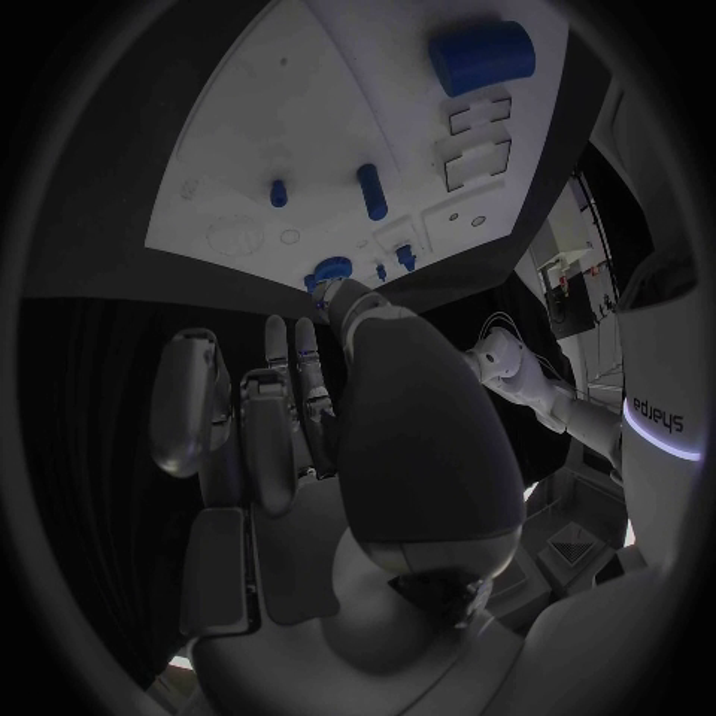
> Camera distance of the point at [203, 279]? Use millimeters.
around 219 mm
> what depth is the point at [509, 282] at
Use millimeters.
around 1075 mm
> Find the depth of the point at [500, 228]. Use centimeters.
around 26.1 cm
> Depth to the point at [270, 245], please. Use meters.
around 0.207 m
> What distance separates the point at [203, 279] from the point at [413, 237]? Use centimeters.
around 29.5 cm
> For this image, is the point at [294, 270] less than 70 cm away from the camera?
yes
